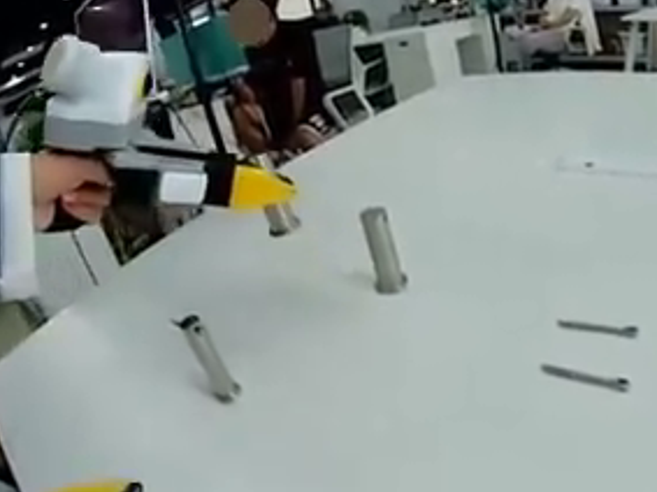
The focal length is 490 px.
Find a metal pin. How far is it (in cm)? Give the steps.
Pixel: (377, 228)
Opposite edges: (374, 206), (394, 292)
Size in the image = sqrt((394 - 374)**2 + (292 - 206)**2) = 88 px
Real size ~ 6.9 cm
Distance = focal length * real size / size in the image = 490 * 6.9 / 88 = 38.4 cm
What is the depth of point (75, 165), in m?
0.269
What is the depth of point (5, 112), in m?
3.972
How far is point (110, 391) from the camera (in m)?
0.347
